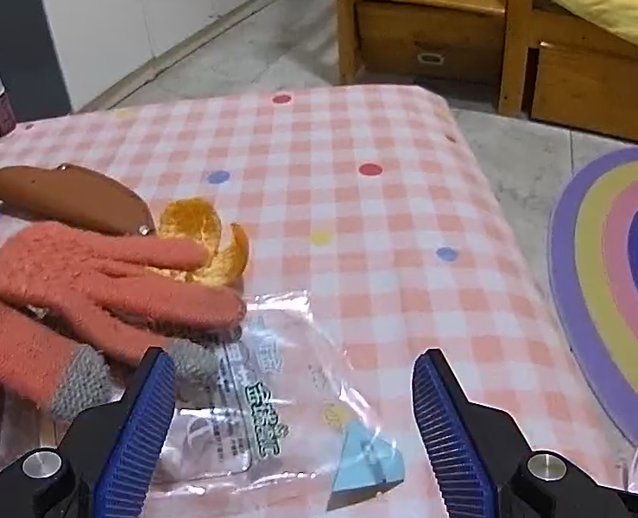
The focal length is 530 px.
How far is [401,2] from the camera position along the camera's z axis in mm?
1261

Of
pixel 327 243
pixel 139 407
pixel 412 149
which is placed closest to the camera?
pixel 139 407

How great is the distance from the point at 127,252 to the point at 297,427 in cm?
10.6

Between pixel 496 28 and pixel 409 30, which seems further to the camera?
pixel 409 30

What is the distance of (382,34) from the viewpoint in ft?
4.463

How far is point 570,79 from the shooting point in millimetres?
1120

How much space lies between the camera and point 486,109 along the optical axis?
1.282 meters

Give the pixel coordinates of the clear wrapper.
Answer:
[261,413]

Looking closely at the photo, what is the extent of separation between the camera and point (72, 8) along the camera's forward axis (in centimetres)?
116.1

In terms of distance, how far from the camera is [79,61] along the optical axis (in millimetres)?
1246

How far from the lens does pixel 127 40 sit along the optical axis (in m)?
1.391

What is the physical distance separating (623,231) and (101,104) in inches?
53.00

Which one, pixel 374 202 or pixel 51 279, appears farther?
pixel 374 202

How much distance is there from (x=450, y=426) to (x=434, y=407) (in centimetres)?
1.1

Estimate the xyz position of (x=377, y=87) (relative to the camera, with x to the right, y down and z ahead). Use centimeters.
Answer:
(5.1, -14.5, 43.6)

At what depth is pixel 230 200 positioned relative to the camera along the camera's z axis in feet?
1.057

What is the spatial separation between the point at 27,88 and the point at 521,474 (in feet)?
4.403

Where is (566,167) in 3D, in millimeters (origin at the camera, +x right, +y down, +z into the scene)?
(551, -197, 1077)
